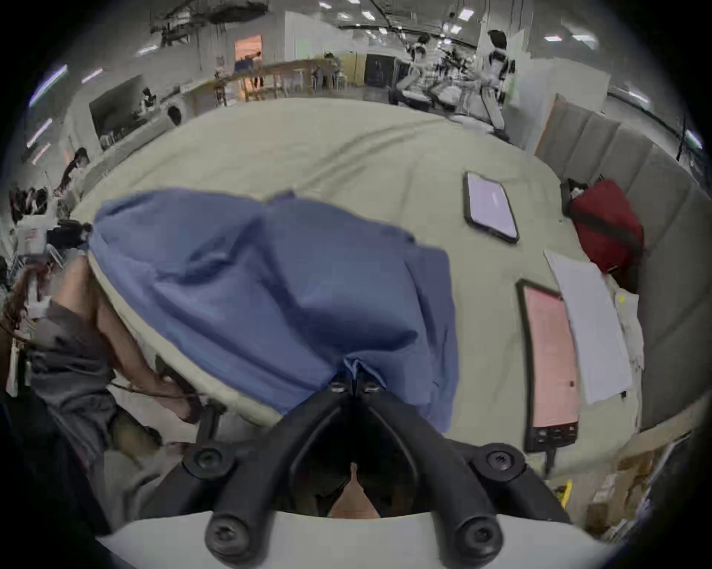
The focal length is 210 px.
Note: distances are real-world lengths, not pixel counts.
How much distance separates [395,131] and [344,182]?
1.009 feet

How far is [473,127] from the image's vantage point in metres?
1.52

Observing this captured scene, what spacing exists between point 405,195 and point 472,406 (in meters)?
0.23

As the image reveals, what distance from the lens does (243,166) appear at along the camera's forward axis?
0.27 meters

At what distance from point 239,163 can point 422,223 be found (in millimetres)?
306

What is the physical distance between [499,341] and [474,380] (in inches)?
1.68

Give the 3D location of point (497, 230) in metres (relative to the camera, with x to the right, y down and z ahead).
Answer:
(0.177, -0.067, 0.219)

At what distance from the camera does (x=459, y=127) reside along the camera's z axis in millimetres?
603

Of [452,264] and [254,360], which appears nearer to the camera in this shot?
[254,360]

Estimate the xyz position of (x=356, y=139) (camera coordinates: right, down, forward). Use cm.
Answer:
(0.1, -29.0, 35.4)

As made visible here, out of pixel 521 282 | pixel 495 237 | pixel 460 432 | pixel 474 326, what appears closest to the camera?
pixel 460 432

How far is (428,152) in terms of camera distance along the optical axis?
344mm

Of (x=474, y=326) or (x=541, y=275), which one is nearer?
(x=474, y=326)

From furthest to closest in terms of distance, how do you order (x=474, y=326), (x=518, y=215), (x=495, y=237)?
(x=518, y=215) → (x=495, y=237) → (x=474, y=326)

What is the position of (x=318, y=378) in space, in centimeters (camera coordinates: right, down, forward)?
(-2.1, 5.2, 10.9)

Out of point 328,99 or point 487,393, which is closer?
point 487,393

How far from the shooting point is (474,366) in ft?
0.43

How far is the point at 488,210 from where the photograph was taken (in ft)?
0.79

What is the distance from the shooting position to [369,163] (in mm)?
286

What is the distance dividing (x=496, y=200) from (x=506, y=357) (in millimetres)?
249

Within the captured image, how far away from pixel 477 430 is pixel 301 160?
1.248 feet

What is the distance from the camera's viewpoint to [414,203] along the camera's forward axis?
23.5 centimetres

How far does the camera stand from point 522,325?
0.491 feet
